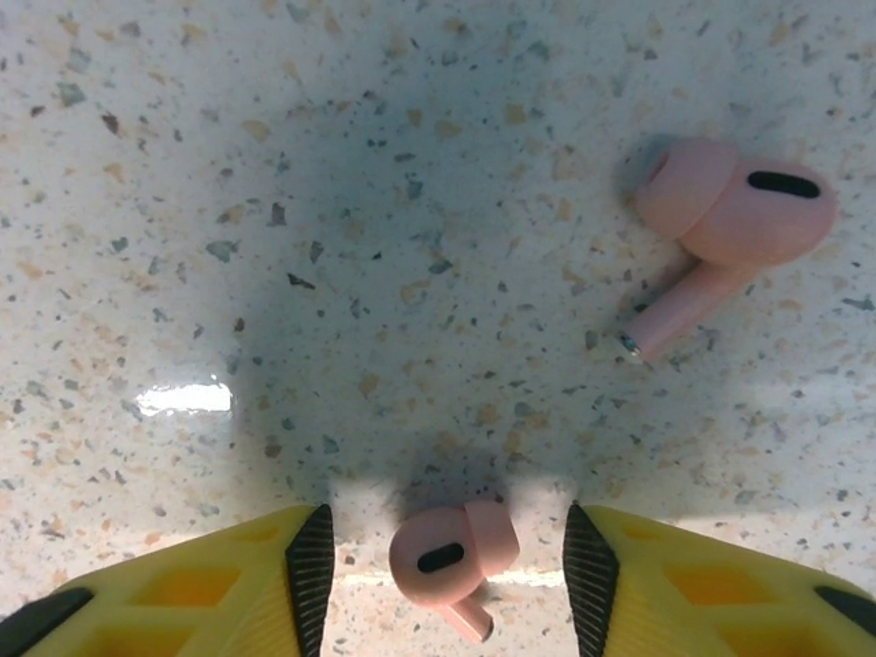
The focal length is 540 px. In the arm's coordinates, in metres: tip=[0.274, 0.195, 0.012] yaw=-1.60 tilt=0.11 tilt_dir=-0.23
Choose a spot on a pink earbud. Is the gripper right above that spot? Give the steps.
Pink earbud: pixel (452, 552)
Going straight down, the gripper lands at: (447, 532)
Error right in the picture ≈ 0.001 m
Error up in the picture ≈ 0.001 m
Picture right, in the arm's axes = (cos(yaw), sin(yaw)) = (cos(-1.60), sin(-1.60)) = (-0.029, -1.000)
Picture up, in the arm's axes = (-sin(yaw), cos(yaw)) = (1.000, -0.029)
Move = error right * picture right + error up * picture up = 0.001 * (-0.029, -1.000) + 0.001 * (1.000, -0.029) = (0.001, -0.001) m
Goal = tip + move = (0.274, 0.195) + (0.001, -0.001) = (0.275, 0.194) m
Length of the move = sqrt(0.001^2 + (-0.001)^2) = 0.001 m
Lined up (within 0.02 m)? 0.001 < 0.02, so yes
